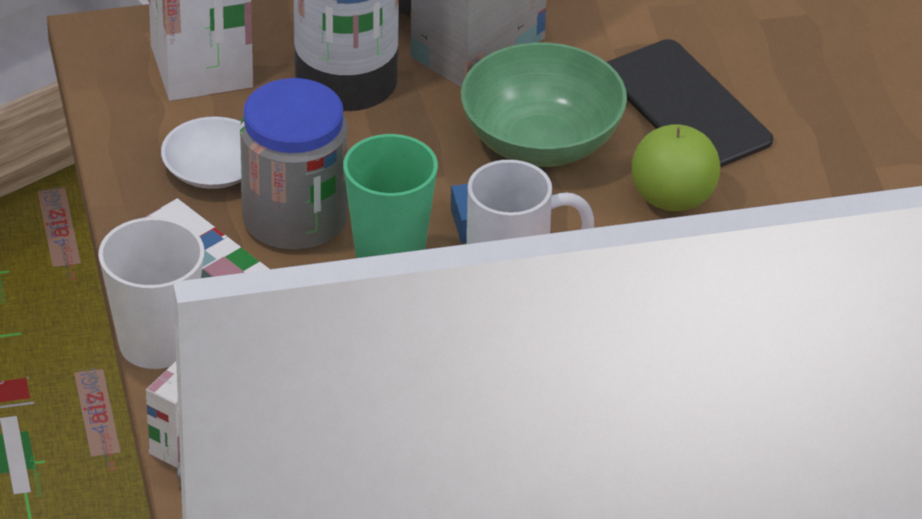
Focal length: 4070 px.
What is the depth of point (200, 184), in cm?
335.3
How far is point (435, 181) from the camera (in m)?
3.242
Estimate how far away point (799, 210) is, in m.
2.668
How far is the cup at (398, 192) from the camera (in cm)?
322.8
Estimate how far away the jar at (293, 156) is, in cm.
330.8
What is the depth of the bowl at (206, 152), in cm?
345.2
